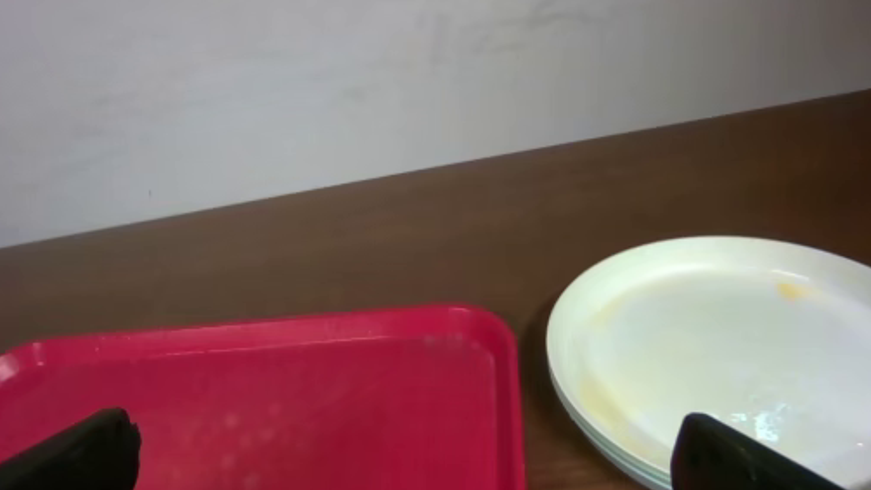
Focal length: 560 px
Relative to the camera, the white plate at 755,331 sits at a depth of 31.3 centimeters.
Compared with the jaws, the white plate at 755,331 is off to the right.
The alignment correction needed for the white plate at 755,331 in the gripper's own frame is 19.7 centimeters to the right and 10.9 centimeters down.
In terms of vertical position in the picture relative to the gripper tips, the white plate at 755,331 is further up.
